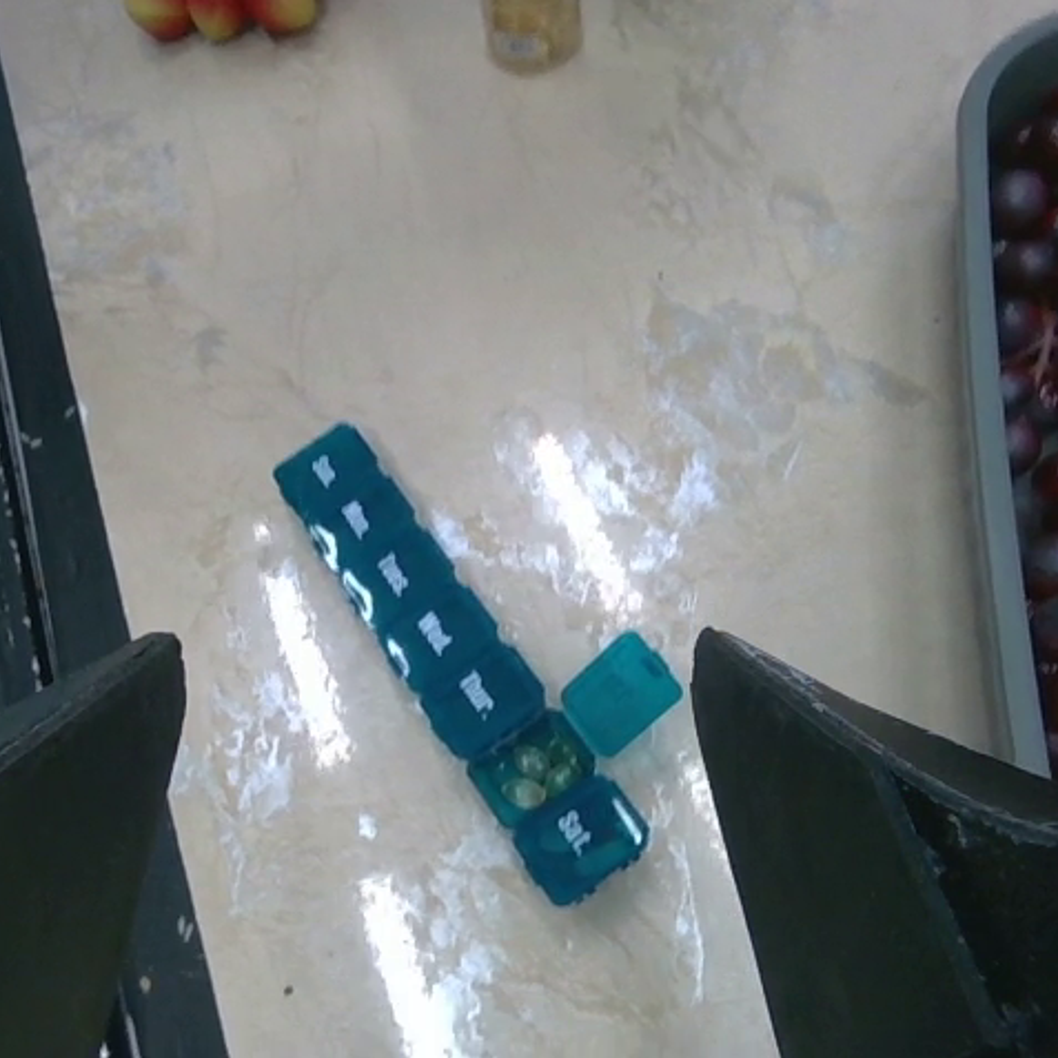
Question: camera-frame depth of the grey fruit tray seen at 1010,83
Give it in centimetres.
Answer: I'd say 32.6 centimetres.

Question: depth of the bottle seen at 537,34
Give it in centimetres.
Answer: I'd say 42.8 centimetres.

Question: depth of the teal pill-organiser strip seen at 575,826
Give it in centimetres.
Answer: I'd say 28.5 centimetres.

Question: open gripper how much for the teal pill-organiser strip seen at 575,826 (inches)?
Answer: It's about 1.4 inches across.

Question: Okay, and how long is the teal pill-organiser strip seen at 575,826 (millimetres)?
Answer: About 199 millimetres.

